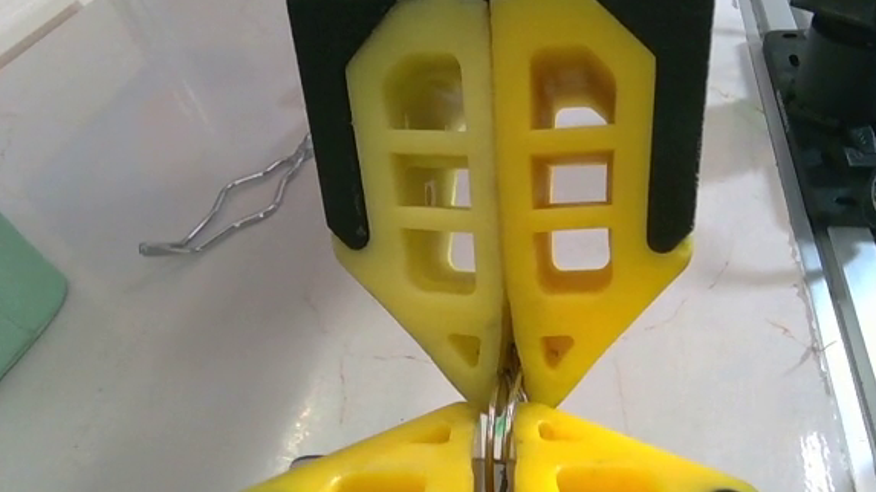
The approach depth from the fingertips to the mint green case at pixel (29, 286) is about 8.2 inches.
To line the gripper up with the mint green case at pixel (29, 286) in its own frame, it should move 10.1 inches left and 4.3 inches down.
